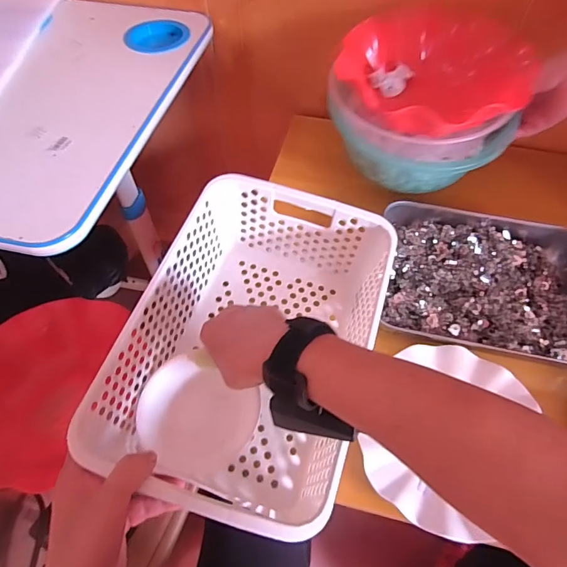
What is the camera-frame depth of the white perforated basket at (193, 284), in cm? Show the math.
Edge pixels: (294, 189), (186, 510)
Real size parallel to the image plane ≈ 34.2 cm
Apparent size = sqrt((294 - 186)^2 + (510 - 189)^2) = 339 px
Focal length ≈ 420 px
Depth = focal length * real size / apparent size = 420 * 34.2 / 339 = 42.4 cm
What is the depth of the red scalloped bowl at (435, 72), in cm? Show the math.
Edge pixels: (337, 55), (532, 95)
Real size parallel to the image plane ≈ 25.3 cm
Apparent size = sqrt((532 - 337)^2 + (95 - 55)^2) = 199 px
Depth = focal length * real size / apparent size = 420 * 25.3 / 199 = 53.4 cm
